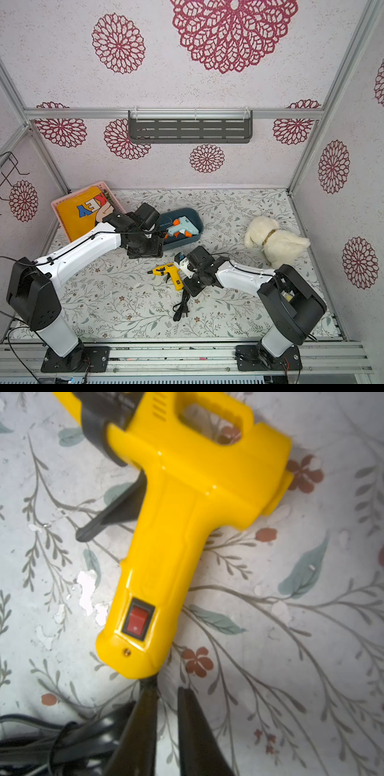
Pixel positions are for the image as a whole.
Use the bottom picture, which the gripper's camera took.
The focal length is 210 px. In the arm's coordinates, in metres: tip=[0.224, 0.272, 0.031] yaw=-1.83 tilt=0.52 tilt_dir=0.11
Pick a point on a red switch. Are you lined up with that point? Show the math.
Red switch: pixel (138, 619)
Going straight down, the gripper lands at: (175, 682)
Offset right in the picture: about -0.010 m
Offset up in the picture: about 0.036 m
Picture right, in the arm's axes = (cos(yaw), sin(yaw)) = (cos(-1.83), sin(-1.83)) = (-0.256, -0.967)
Picture up, in the arm's axes = (-sin(yaw), cos(yaw)) = (0.967, -0.256)
Move = offset right * picture right + offset up * picture up = -0.010 * (-0.256, -0.967) + 0.036 * (0.967, -0.256) = (0.037, 0.000) m
Target = tip + move = (0.224, 0.272) + (0.037, 0.000) = (0.261, 0.272) m
Distance to move = sqrt(0.037^2 + 0.000^2) = 0.037 m
Lined up (within 0.02 m)? 0.037 >= 0.02, so no
